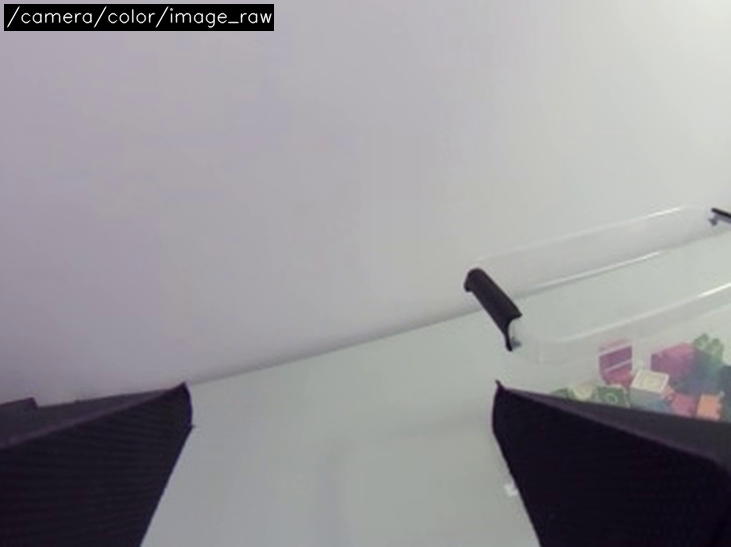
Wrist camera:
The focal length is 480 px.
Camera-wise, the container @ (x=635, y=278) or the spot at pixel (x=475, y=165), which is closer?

The container @ (x=635, y=278) is closer.

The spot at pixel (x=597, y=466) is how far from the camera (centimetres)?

The spot at pixel (x=597, y=466) sits about 6.5cm away.

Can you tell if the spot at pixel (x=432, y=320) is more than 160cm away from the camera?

Nope.

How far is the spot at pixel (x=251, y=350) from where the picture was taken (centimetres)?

I'd say 72.3cm.

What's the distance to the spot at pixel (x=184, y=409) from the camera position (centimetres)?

Around 9.6cm.

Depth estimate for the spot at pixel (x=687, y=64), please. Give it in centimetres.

68.5cm from the camera.

